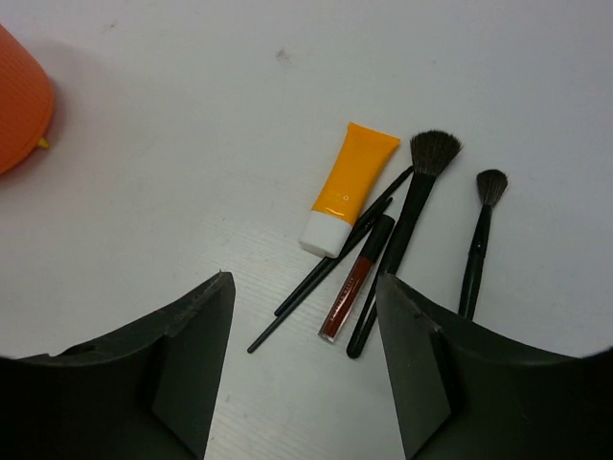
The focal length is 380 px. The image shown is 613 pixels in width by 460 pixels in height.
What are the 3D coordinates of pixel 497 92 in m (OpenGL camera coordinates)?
(0.168, 0.118, -0.323)

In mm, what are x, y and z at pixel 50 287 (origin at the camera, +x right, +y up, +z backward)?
(-208, -49, -307)

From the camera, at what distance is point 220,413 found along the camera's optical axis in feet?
0.866

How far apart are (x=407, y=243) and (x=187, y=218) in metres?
0.179

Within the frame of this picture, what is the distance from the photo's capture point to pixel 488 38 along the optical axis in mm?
342

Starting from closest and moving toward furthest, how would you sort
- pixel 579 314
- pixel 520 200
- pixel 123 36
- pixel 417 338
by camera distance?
pixel 417 338, pixel 579 314, pixel 520 200, pixel 123 36

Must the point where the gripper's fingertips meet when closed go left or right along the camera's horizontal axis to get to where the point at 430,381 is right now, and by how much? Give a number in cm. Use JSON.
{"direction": "right", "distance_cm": 2.9}

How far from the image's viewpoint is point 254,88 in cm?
35.0

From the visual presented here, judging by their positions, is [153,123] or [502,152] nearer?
[502,152]

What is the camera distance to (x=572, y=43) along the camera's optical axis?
13.06 inches

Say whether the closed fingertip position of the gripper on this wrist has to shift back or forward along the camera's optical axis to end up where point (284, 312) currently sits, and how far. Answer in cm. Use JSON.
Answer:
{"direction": "forward", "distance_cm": 13.1}

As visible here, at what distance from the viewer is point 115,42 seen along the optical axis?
1.266 ft

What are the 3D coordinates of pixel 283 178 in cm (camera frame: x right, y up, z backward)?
(-1.6, 4.2, -31.8)

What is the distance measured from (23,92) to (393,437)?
39.1cm

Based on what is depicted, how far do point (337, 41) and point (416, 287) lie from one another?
0.791ft

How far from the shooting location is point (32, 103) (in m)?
0.320

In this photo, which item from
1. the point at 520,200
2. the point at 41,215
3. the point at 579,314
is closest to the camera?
the point at 579,314

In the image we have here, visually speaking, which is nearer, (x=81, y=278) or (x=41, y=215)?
(x=81, y=278)

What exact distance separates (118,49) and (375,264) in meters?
0.337

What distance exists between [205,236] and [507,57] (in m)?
0.308

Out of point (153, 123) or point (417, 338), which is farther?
point (153, 123)

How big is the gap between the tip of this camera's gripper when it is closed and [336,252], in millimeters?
132

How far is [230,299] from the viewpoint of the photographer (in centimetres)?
14.8

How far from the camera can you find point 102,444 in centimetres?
6.2

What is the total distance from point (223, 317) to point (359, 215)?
18.4 cm

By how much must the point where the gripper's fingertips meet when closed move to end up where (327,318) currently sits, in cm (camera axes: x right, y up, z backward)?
(1.7, -4.4, -12.2)

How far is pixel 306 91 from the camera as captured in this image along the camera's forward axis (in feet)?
1.126
